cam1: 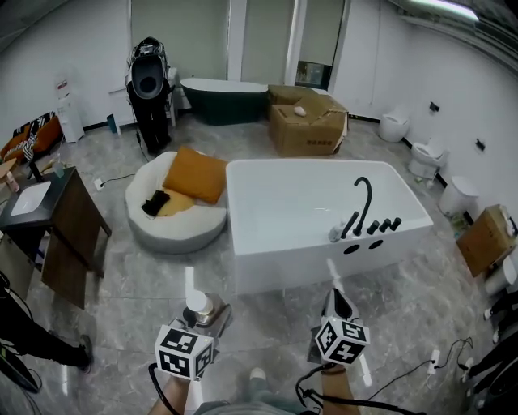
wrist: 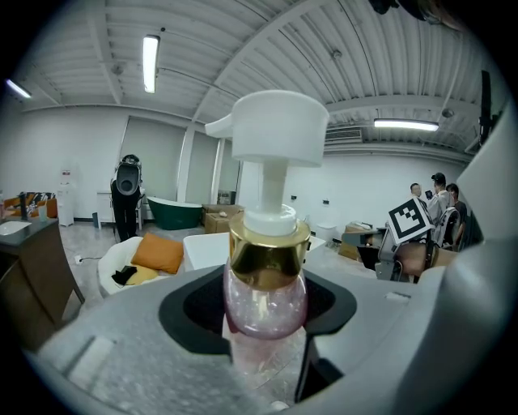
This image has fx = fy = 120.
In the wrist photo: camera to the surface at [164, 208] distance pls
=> 2.1 meters
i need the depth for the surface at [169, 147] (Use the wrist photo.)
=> 2.6 meters
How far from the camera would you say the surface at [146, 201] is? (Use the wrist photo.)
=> 2.3 meters
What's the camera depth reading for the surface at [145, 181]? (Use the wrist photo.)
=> 2.3 meters
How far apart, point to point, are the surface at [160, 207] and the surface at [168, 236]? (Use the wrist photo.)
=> 0.6 meters
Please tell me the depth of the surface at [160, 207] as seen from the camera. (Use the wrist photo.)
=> 2.1 meters
